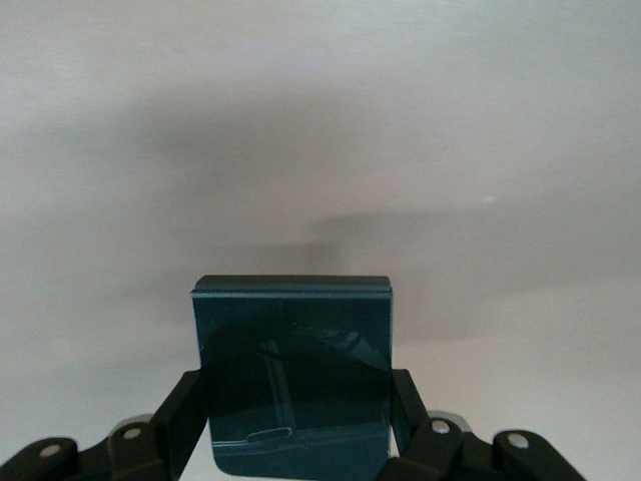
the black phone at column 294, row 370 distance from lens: 13.9 cm
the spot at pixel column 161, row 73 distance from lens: 16.9 cm
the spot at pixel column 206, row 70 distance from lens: 16.9 cm
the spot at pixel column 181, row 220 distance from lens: 19.9 cm
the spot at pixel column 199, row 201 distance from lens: 19.5 cm
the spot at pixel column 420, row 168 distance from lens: 18.8 cm
